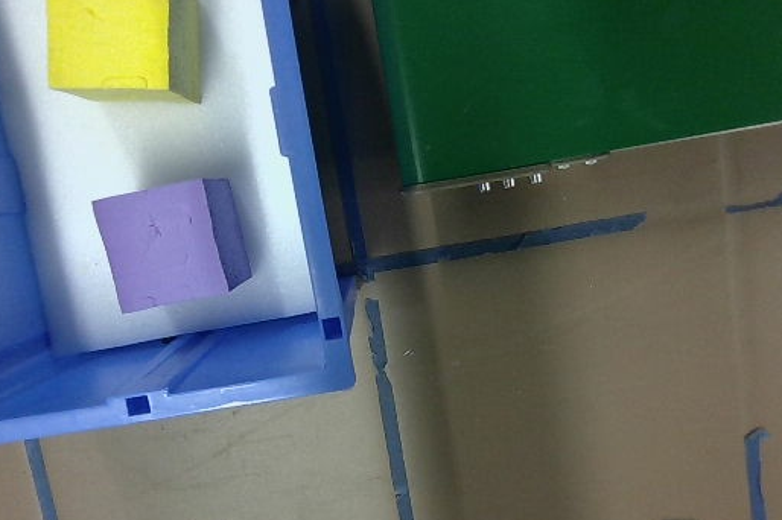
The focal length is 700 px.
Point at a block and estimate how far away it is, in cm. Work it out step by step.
Position in the image: (123, 22)
Endpoints: (48, 31), (199, 33)
Size in the image = √((199 - 48)² + (33 - 31)²) = 151 px
Real size ≈ 7.7 cm
Distance from the camera = focal length · real size / size in the image = 700 · 7.7 / 151 = 35.7 cm
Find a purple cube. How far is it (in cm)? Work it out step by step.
Position in the image: (174, 240)
Endpoints: (108, 257), (241, 230)
Size in the image = √((241 - 108)² + (257 - 230)²) = 136 px
Real size ≈ 7.4 cm
Distance from the camera = focal length · real size / size in the image = 700 · 7.4 / 136 = 38.1 cm
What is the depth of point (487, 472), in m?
0.478
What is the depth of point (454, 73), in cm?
37.1
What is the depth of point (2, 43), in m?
0.403
